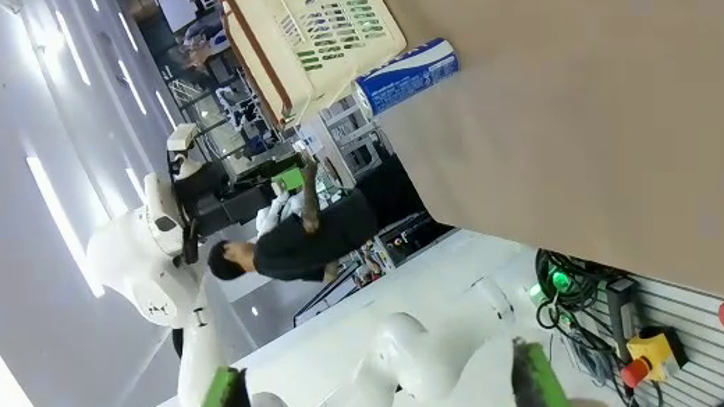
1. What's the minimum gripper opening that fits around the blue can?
The blue can: about 4.8 centimetres.
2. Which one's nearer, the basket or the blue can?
The blue can is closer.
